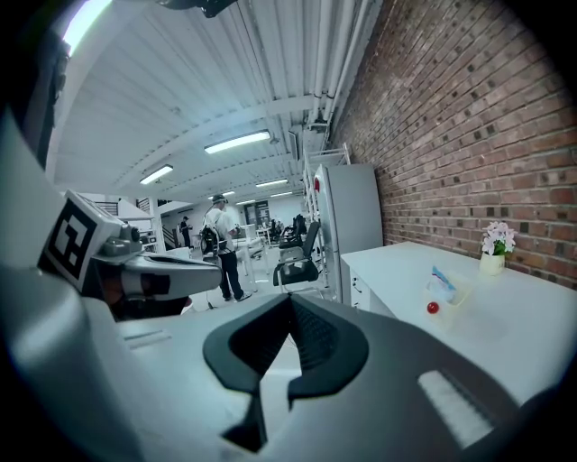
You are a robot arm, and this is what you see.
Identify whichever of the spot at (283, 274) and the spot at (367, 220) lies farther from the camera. spot at (283, 274)
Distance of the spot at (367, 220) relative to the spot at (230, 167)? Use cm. 373
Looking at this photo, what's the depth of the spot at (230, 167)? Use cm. 350
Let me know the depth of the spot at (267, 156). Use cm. 334
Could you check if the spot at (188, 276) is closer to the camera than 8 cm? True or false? False
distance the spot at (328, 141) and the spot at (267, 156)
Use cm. 168
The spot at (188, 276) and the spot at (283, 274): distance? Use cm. 133
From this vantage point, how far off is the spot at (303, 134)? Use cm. 216
